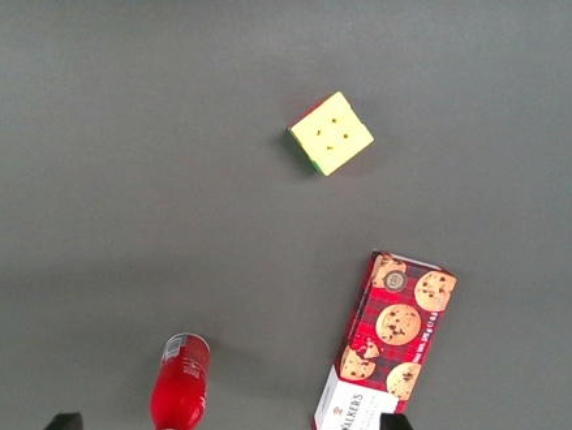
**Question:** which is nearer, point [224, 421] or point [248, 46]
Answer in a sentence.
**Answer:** The nearer to the camera, of point [224, 421] and point [248, 46], is point [248, 46].

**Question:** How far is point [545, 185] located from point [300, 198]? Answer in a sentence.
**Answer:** The direct distance between point [545, 185] and point [300, 198] works out to 26.9 centimetres.

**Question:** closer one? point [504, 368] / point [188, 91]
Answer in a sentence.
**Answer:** Of point [504, 368] and point [188, 91], the shallower in depth is point [188, 91].

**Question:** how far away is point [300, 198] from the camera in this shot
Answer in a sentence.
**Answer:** By my estimate, point [300, 198] is 54.3 centimetres from the camera.

